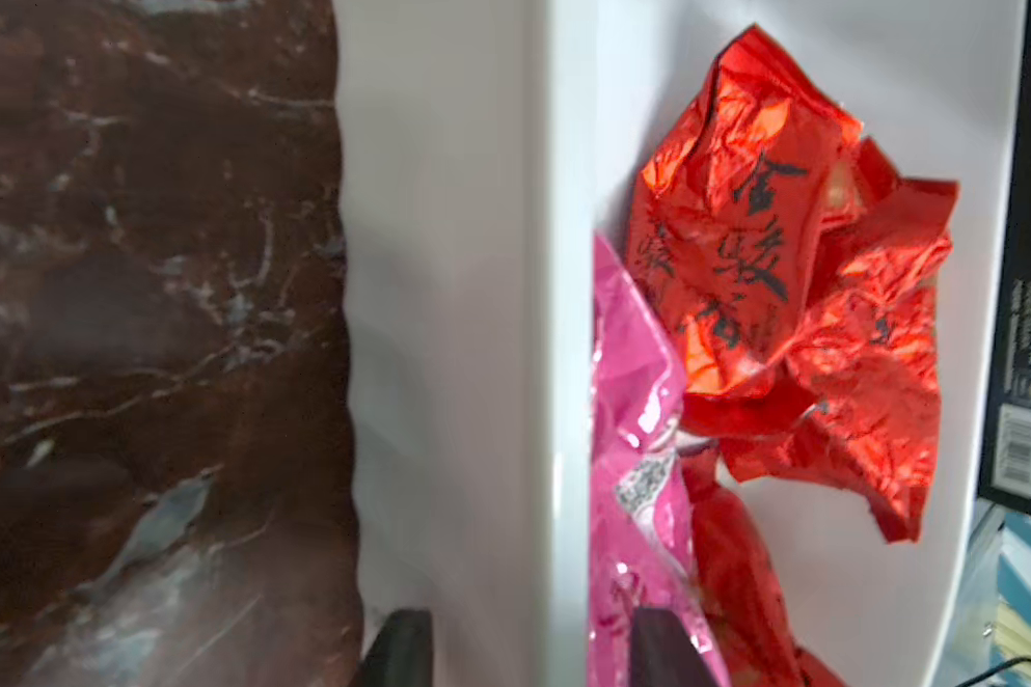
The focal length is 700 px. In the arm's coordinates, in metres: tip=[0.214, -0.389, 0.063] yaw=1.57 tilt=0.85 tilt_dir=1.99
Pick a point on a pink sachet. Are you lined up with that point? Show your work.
Pink sachet: pixel (638, 558)
Where the gripper would land if lowered vertically: (375, 530)
Error right in the image: about 0.036 m
Error up in the image: about -0.008 m
Image right, in the arm's axes = (cos(yaw), sin(yaw)) = (cos(1.57), sin(1.57)) = (0.001, 1.000)
Image up, in the arm's axes = (-sin(yaw), cos(yaw)) = (-1.000, 0.001)
Move = error right * image right + error up * image up = 0.036 * (0.001, 1.000) + (-0.008) * (-1.000, 0.001) = (0.008, 0.036) m
New position = tip + move = (0.214, -0.389) + (0.008, 0.036) = (0.222, -0.353) m
Distance to move = sqrt(0.008^2 + 0.036^2) = 0.037 m
Lined up (within 0.02 m)? 0.037 >= 0.02, so no
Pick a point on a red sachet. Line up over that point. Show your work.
Red sachet: pixel (790, 247)
Where the gripper would land if lowered vertically: (375, 530)
Error right in the image: about 0.085 m
Error up in the image: about 0.040 m
Image right, in the arm's axes = (cos(yaw), sin(yaw)) = (cos(1.57), sin(1.57)) = (0.001, 1.000)
Image up, in the arm's axes = (-sin(yaw), cos(yaw)) = (-1.000, 0.001)
Move = error right * image right + error up * image up = 0.085 * (0.001, 1.000) + 0.040 * (-1.000, 0.001) = (-0.040, 0.085) m
New position = tip + move = (0.214, -0.389) + (-0.040, 0.085) = (0.174, -0.304) m
Distance to move = sqrt((-0.040)^2 + 0.085^2) = 0.094 m
Lined up before the move (within 0.02 m)? 0.094 >= 0.02, so no
